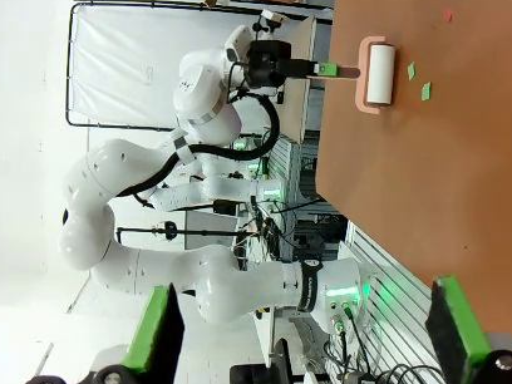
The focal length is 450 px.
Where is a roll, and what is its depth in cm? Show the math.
Position in the image: (380, 58)
Endpoints: (378, 105), (382, 45)
Size in pixels = √((382 - 378)² + (105 - 45)²) = 60 px
Physical size ≈ 10.8 cm
Depth = focal length × physical size / size in pixels = 450 × 10.8 / 60 = 81.0 cm
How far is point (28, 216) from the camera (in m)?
2.979
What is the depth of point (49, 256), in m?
3.051
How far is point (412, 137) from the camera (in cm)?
76.6
